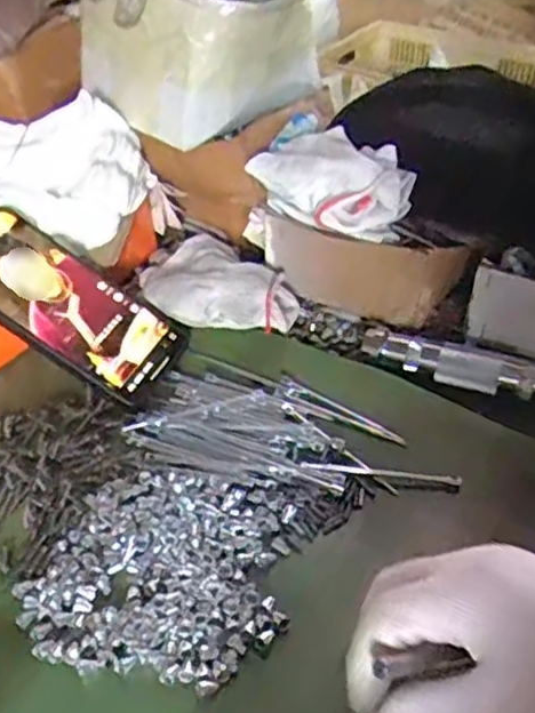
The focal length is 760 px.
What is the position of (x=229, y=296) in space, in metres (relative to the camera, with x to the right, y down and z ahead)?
(-0.025, -0.039, 0.503)

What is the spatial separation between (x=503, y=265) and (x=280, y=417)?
6.83 inches

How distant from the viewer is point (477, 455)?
1.476 ft

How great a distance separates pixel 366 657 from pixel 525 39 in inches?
53.80

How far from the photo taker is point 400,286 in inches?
20.21

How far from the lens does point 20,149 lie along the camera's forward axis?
547mm

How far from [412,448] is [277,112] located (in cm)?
26.5

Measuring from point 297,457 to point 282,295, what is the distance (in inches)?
5.42

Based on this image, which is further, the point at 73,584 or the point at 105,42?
the point at 105,42

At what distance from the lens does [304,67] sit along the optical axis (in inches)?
21.81

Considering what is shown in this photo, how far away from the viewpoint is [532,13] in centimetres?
135.5

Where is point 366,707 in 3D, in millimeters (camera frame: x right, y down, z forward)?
(39, 138, 289)

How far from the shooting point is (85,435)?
45.2 centimetres

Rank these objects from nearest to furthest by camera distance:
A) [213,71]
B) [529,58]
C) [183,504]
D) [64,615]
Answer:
[64,615] < [183,504] < [213,71] < [529,58]

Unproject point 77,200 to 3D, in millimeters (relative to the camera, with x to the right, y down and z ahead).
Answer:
(-129, -105, 517)

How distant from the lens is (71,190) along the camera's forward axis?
20.33 inches

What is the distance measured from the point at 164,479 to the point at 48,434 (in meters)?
0.082

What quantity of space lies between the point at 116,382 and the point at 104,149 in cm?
16.1

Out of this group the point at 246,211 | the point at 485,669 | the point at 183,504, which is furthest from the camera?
the point at 246,211

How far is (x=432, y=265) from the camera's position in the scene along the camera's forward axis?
0.497 meters

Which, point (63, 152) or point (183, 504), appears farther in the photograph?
point (63, 152)

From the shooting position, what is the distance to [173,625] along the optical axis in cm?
35.4

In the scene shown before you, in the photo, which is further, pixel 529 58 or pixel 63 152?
pixel 529 58
